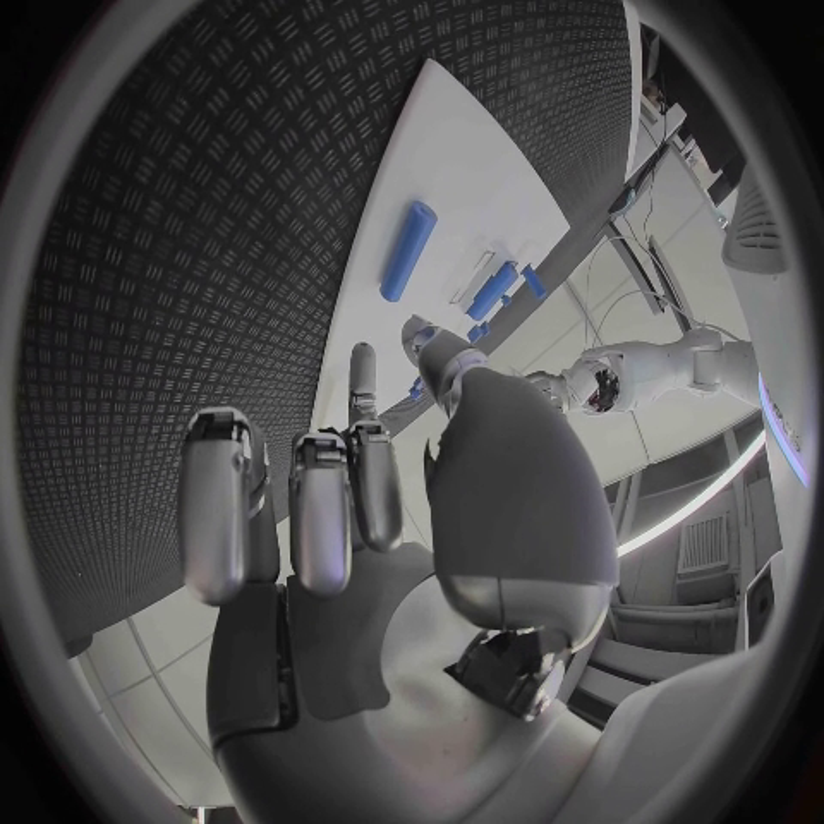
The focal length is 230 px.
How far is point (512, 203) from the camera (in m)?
0.14
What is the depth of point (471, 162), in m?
0.09
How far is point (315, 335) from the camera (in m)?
0.14
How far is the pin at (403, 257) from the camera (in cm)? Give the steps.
Actual size ≈ 4.5 cm
Edges: (387, 298), (426, 205)
Size in pixels = √((426 - 387)² + (298 - 205)²) = 101 px
Depth = focal length · actual size / size in pixels = 230 · 4.5 / 101 = 10.2 cm
